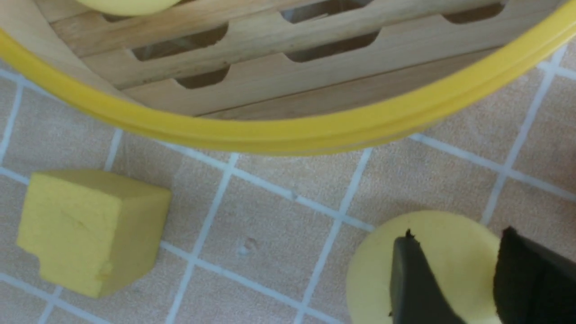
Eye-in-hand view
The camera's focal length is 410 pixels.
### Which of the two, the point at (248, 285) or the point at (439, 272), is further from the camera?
point at (248, 285)

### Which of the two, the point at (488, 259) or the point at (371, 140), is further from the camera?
point at (488, 259)

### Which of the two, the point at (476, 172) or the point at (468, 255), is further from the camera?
point at (476, 172)

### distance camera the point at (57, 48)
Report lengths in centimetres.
13.6

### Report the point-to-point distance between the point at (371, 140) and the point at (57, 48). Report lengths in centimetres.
11.0

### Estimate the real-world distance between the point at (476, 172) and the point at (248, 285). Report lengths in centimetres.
10.2

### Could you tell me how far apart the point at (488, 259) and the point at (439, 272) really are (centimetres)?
1.5

